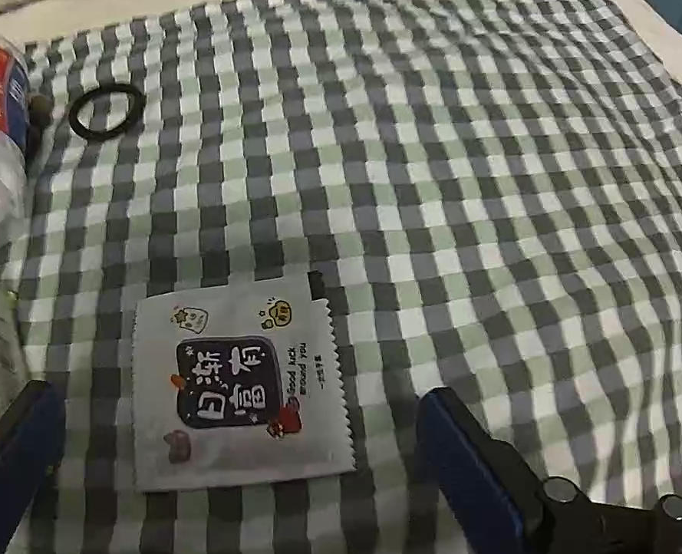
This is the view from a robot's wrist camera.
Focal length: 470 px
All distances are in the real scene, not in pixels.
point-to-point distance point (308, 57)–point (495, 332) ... 0.153 m
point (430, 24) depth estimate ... 0.236 m
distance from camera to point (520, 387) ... 0.145 m
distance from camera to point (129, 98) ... 0.204 m
